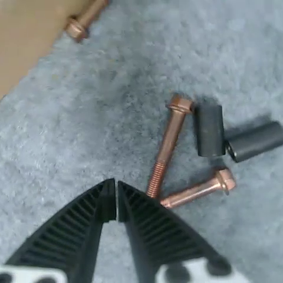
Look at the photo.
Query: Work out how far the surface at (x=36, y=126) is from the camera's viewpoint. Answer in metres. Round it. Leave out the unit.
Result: 0.21
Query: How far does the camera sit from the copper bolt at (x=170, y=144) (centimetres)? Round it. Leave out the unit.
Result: 19
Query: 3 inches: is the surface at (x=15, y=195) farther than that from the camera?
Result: Yes
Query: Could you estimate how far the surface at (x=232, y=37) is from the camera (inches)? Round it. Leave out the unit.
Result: 8
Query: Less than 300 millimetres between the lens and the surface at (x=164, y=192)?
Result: Yes
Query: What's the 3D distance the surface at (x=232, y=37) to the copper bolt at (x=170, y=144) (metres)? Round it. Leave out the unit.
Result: 0.09
